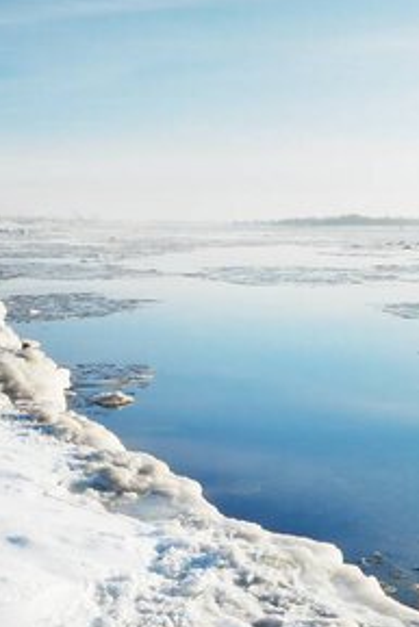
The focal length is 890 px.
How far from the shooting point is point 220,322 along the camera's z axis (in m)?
26.3

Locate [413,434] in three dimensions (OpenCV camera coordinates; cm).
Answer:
(314, 186, 1388)

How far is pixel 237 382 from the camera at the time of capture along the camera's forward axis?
1787 cm

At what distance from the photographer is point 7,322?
25801 mm

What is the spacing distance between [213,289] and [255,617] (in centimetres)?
2982

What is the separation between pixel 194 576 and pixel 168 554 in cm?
47

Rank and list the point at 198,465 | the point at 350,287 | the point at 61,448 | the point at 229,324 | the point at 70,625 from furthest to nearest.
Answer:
the point at 350,287, the point at 229,324, the point at 198,465, the point at 61,448, the point at 70,625

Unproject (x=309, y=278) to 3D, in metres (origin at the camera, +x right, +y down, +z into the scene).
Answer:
(4.70, -1.64, 41.69)

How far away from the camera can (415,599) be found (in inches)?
314

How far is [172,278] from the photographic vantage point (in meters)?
41.8

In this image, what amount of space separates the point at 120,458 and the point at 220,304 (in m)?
20.8

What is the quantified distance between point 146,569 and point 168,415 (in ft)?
27.2

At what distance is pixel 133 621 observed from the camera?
19.6ft

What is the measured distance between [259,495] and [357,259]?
52.1 m

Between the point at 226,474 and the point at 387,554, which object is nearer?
the point at 387,554

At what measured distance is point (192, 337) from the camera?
77.2 feet

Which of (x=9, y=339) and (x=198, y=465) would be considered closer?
(x=198, y=465)

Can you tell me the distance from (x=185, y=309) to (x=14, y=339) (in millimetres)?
11706

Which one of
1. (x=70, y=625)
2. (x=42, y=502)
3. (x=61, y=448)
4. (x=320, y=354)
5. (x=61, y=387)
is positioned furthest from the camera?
(x=320, y=354)

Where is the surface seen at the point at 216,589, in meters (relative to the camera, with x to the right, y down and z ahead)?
(0.05, 2.00, 6.68)

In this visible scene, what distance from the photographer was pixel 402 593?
810cm

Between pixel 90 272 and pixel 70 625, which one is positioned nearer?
pixel 70 625

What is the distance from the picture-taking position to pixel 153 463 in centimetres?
980
